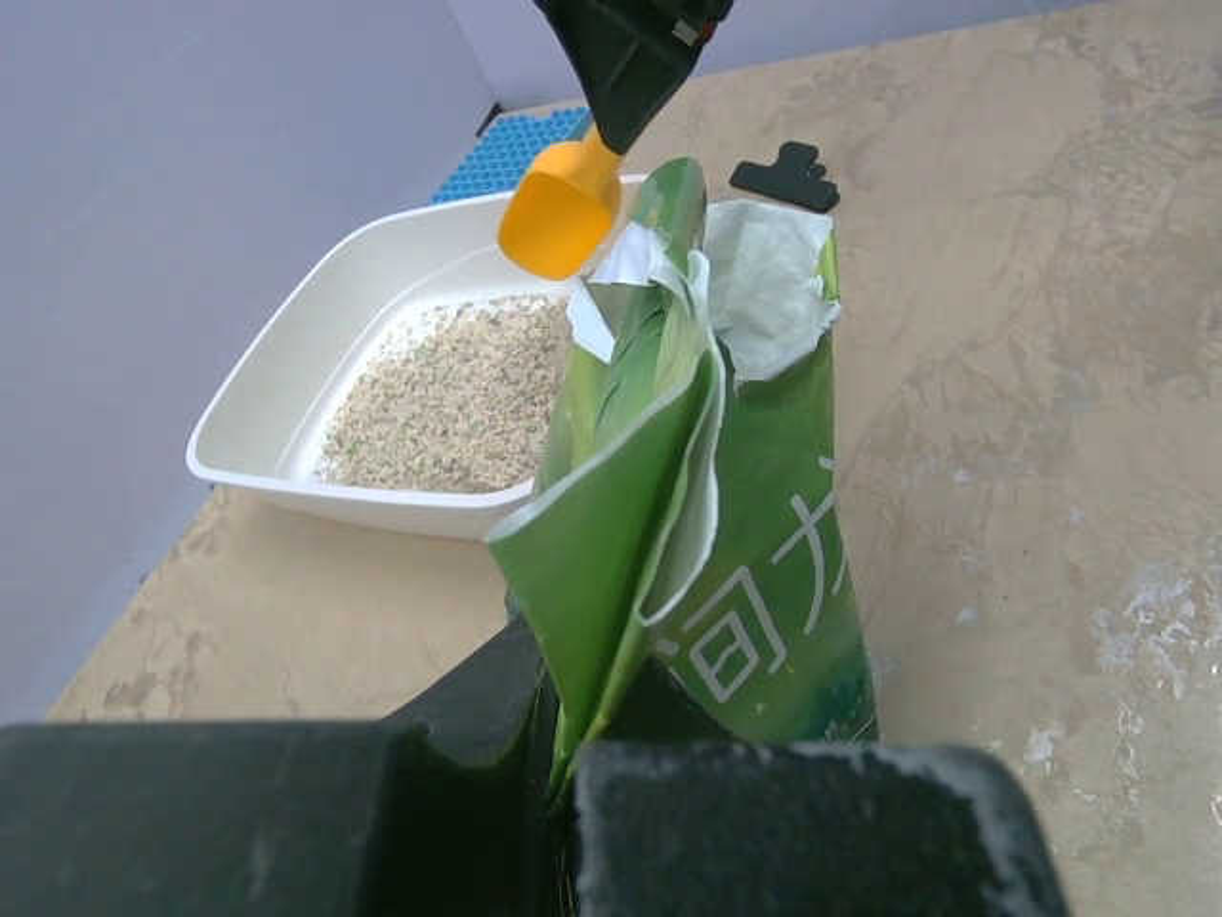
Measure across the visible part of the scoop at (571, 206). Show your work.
Real span ≈ 5.4 cm
Endpoints: (525, 175), (607, 230)
Apparent span = √((607 - 525)² + (230 - 175)²) = 99 px
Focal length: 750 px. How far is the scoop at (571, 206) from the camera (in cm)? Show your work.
Distance = focal length × real span / apparent span = 750 × 5.4 / 99 = 40.9 cm
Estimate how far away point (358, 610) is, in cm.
48.0
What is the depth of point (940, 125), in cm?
54.8
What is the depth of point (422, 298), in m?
0.664
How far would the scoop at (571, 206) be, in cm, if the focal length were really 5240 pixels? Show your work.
Distance = focal length × real span / apparent span = 5240 × 5.4 / 99 = 285.8 cm
